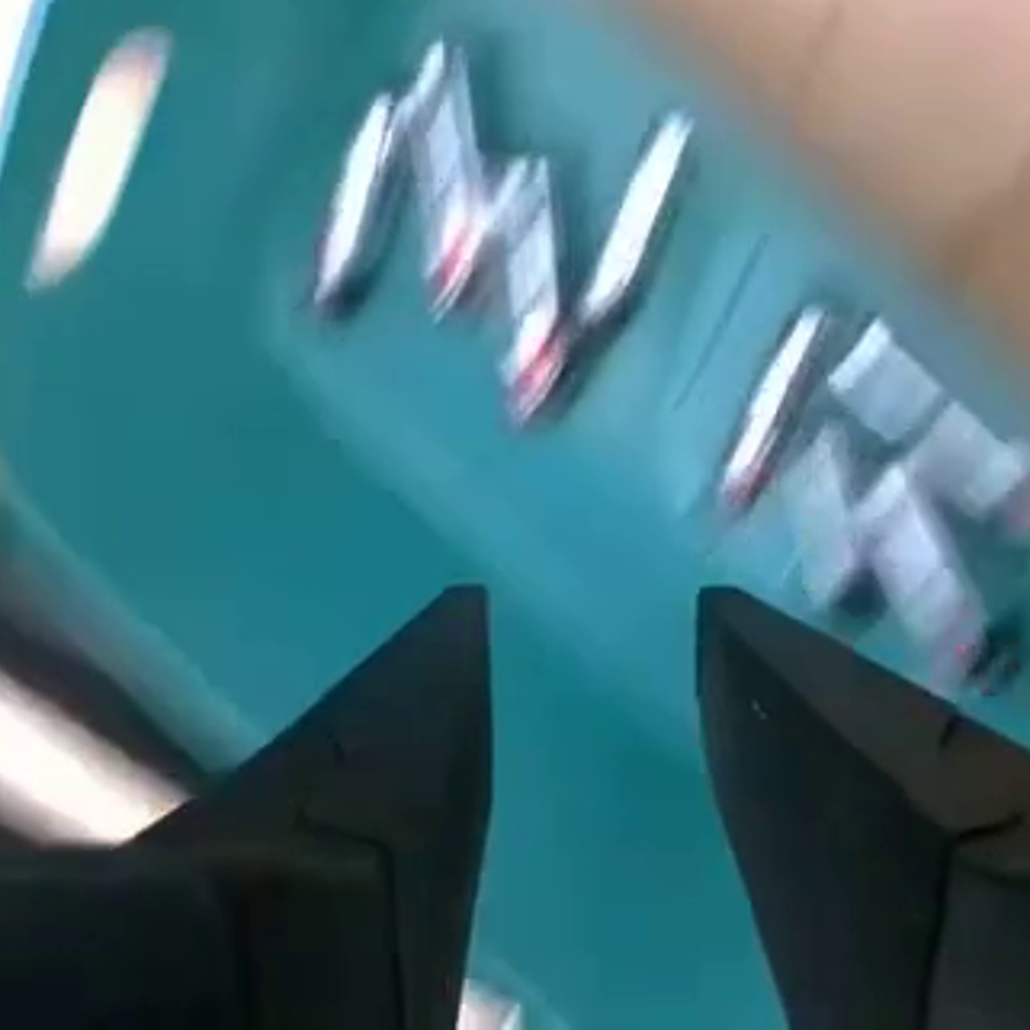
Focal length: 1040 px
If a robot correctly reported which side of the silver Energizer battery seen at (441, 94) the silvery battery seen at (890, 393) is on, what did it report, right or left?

right

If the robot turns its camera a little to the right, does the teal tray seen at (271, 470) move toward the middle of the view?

no

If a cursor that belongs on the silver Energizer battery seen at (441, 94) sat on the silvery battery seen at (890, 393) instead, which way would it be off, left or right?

right

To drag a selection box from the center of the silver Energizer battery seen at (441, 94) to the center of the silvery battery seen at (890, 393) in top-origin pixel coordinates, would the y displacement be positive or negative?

positive

